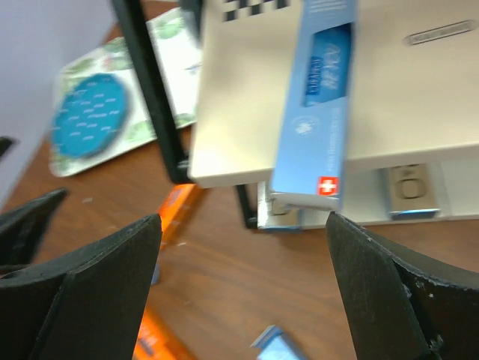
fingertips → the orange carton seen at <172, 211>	0.33 meters
